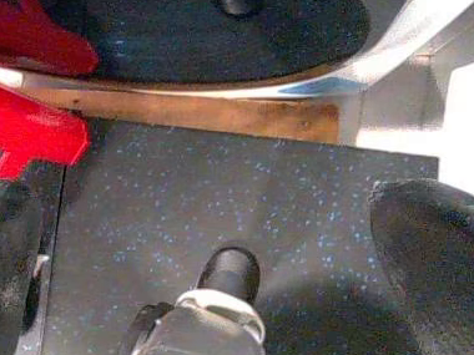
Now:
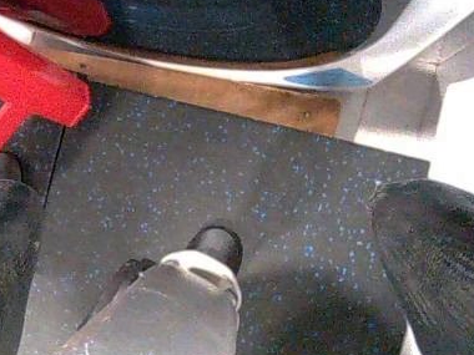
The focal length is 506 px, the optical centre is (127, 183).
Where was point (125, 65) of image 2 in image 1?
[117, 96]
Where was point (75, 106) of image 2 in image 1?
[74, 144]
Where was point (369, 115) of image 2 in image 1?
[369, 115]
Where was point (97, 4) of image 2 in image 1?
[83, 41]
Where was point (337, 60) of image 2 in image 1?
[330, 71]
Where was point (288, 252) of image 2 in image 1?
[307, 265]
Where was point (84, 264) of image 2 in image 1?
[101, 301]
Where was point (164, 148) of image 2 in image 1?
[167, 175]
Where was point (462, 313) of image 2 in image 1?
on the gripper
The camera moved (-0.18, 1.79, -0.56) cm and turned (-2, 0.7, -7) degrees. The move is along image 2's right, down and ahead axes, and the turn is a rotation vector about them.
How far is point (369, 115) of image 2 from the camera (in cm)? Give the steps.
Match in image 1: (369, 115)
Lens distortion: small
With the camera's turn undone = (369, 115) rotated by (2, -0.7, 7) degrees = (370, 127)
Parallax in y = 127 - 115 = 12 px
Pixels from centre = 127 - 183 = -56 px
Depth = (focal length * move down - pixels from centre * move ahead) / parallax = (506 * 1.79 - (-56) * (-0.56)) / 12 = (905.74 - 31.36) / 12 = 874.38 / 12 = 72.9 cm
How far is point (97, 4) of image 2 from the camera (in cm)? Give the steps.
Match in image 1: (83, 41)
Lens distortion: small
With the camera's turn undone = (83, 41) rotated by (2, -0.7, 7) degrees = (95, 17)
Parallax in y = 17 - 4 = 13 px
Pixels from centre = 17 - 183 = -166 px
Depth = (focal length * move down - pixels from centre * move ahead) / parallax = (506 * 1.79 - (-166) * (-0.56)) / 13 = (905.74 - 92.96) / 13 = 812.78 / 13 = 62.5 cm
